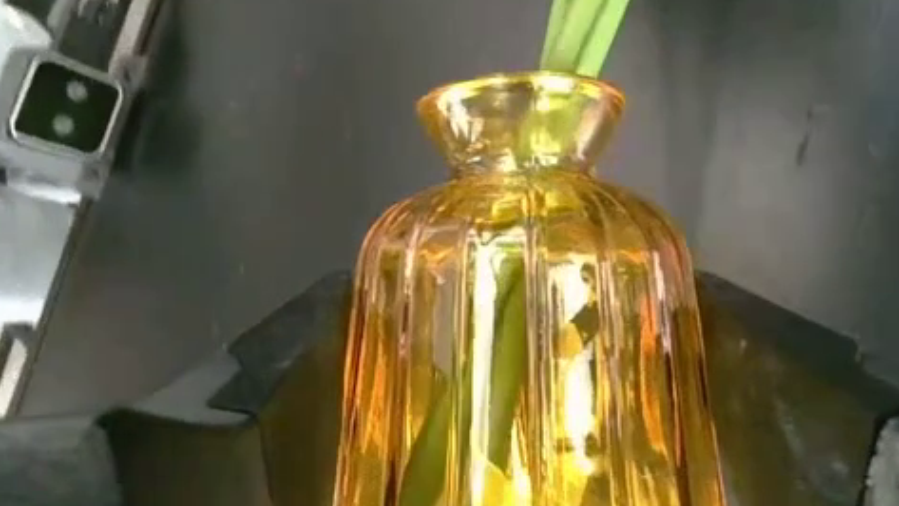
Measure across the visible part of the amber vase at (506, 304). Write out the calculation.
Actual size ~ 4.8 cm
Opposite edges: (354, 304), (696, 304)
Size in pixels = 696 - 354 = 342 px
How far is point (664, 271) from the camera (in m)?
0.082
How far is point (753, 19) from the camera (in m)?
0.199
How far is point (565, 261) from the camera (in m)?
0.077
